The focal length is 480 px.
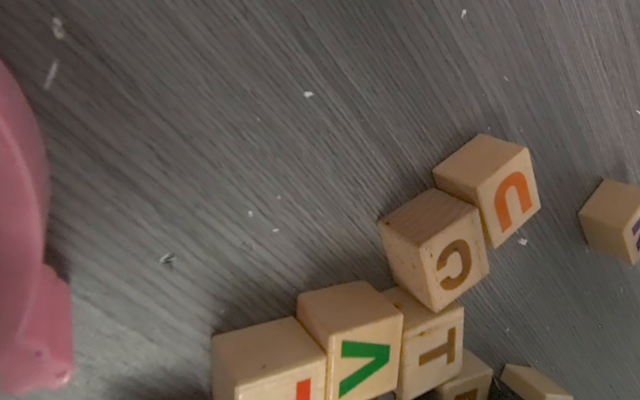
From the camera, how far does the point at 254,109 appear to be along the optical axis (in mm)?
158

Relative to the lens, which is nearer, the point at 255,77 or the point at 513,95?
the point at 255,77

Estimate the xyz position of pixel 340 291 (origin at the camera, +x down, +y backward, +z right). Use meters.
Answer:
(0.032, -0.185, 0.009)

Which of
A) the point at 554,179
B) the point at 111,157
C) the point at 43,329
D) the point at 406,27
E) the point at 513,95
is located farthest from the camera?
the point at 554,179

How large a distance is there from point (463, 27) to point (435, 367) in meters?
0.126

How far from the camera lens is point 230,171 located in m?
0.160

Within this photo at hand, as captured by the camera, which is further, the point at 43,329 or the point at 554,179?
the point at 554,179

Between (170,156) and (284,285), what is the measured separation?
5.8 cm

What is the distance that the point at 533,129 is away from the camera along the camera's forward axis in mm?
218

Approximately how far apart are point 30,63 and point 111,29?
0.020m

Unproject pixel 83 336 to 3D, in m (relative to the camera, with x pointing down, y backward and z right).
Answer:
(0.036, -0.155, -0.066)

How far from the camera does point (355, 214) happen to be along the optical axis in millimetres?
184

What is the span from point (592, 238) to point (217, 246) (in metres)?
0.206

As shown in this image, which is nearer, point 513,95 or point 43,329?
point 43,329

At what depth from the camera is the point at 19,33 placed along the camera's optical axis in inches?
5.12

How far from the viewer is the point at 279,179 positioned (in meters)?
0.168

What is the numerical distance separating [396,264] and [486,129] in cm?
7.0

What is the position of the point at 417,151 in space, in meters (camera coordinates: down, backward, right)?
(-0.018, -0.190, 0.040)

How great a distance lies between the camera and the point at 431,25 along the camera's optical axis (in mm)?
178

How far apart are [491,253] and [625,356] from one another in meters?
0.185

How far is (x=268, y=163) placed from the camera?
0.165 m

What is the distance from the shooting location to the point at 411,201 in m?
0.193

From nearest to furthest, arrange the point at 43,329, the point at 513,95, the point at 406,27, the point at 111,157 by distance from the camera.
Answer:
the point at 43,329 < the point at 111,157 < the point at 406,27 < the point at 513,95
